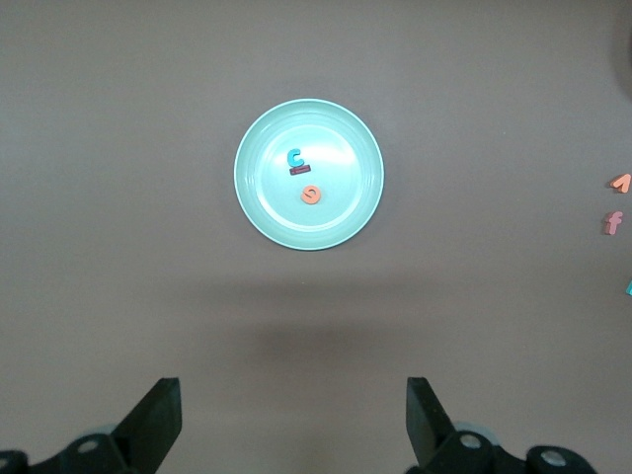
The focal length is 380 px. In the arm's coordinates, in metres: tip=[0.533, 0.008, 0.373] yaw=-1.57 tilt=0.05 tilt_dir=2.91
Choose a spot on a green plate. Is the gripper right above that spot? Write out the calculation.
Green plate: at (259, 209)
Where the gripper would land: (314, 250)
Error right in the picture ≈ -0.075 m
Error up in the picture ≈ 0.055 m
Picture right, in the arm's axes = (cos(yaw), sin(yaw)) = (cos(-1.57), sin(-1.57)) = (0.001, -1.000)
Picture up, in the arm's axes = (-sin(yaw), cos(yaw)) = (1.000, 0.001)
Move = error right · picture right + error up · picture up = -0.075 · (0.001, -1.000) + 0.055 · (1.000, 0.001) = (0.055, 0.075) m
Target = tip + move = (0.533, 0.008) + (0.055, 0.075) = (0.588, 0.083) m
Length of the move = √(0.055² + 0.075²) = 0.093 m
Lined up (within 0.02 m)? 0.093 ≥ 0.02, so no
